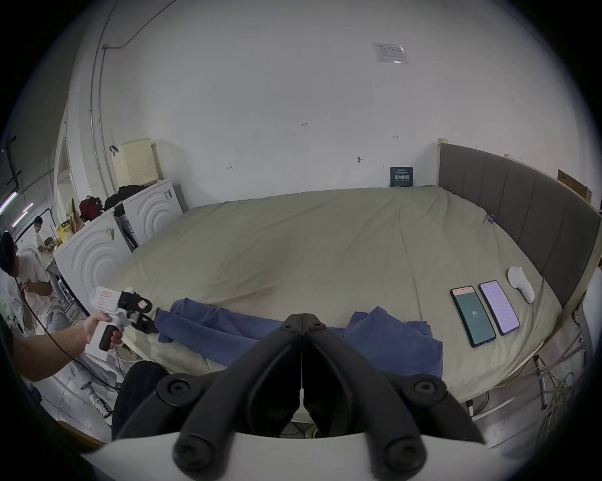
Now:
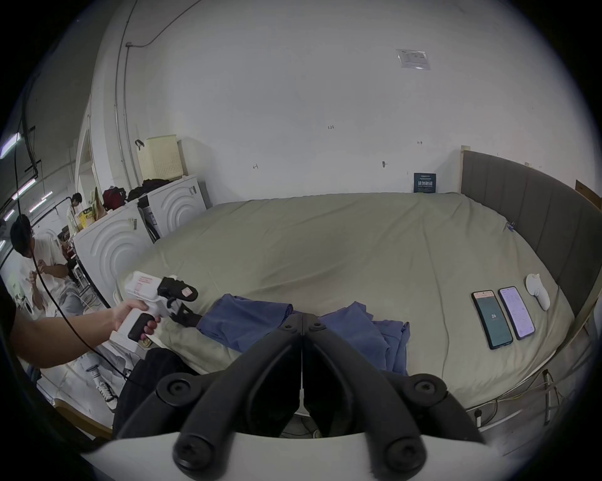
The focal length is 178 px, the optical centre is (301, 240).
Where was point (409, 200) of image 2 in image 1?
[386, 195]
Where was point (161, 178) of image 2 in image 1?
[136, 184]
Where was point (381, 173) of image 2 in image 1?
[357, 169]
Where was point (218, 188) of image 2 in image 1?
[193, 190]
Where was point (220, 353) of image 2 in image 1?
[199, 363]
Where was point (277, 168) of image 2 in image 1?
[251, 168]
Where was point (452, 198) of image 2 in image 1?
[429, 191]
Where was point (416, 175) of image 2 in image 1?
[392, 169]
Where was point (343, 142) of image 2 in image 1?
[317, 139]
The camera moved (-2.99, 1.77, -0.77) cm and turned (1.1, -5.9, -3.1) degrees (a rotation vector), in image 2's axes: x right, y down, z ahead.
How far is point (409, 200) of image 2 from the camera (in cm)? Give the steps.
Same point in image 1: (386, 195)
Lens distortion: too large to triangulate
Estimated depth ≈ 85.1 cm
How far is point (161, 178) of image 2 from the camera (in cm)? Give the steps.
Same point in image 1: (136, 184)
Lens distortion: too large to triangulate
Estimated depth ≈ 123.3 cm
